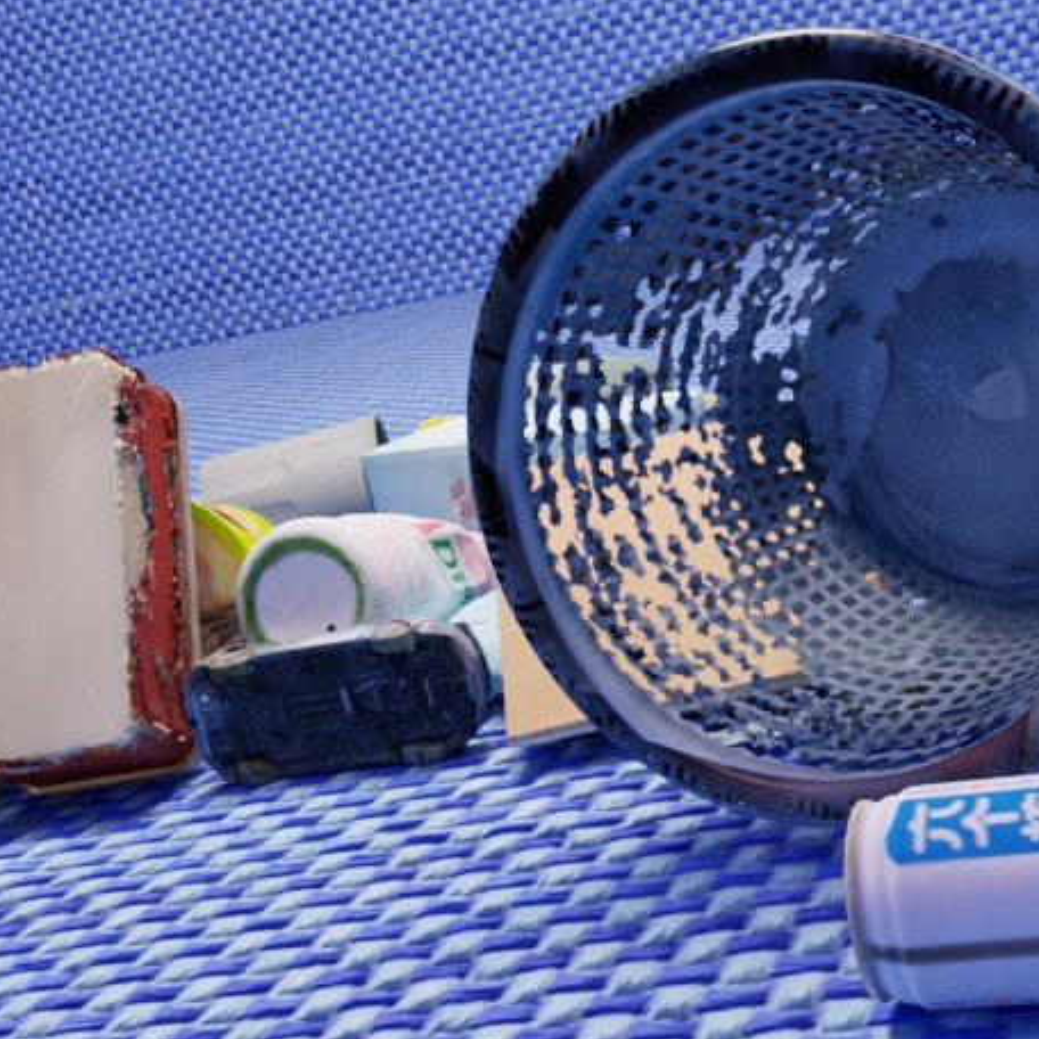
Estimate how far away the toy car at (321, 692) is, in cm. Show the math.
Opposite edges: (189, 717), (489, 677)
True size across the line of sight ≈ 11.7 cm
Apparent size = √((489 - 189)² + (717 - 677)²) = 303 px
Focal length ≈ 2090 px
Depth = focal length · true size / apparent size = 2090 · 11.7 / 303 = 80.7 cm
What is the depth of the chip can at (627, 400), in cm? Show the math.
Opposite edges: (410, 428), (707, 400)
True size across the line of sight ≈ 16.3 cm
Apparent size = √((707 - 410)² + (428 - 400)²) = 298 px
Depth = focal length · true size / apparent size = 2090 · 16.3 / 298 = 114.3 cm
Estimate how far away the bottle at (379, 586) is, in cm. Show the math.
Opposite edges: (236, 597), (489, 560)
True size across the line of sight ≈ 11.4 cm
Apparent size = √((489 - 236)² + (597 - 560)²) = 256 px
Depth = focal length · true size / apparent size = 2090 · 11.4 / 256 = 93.1 cm
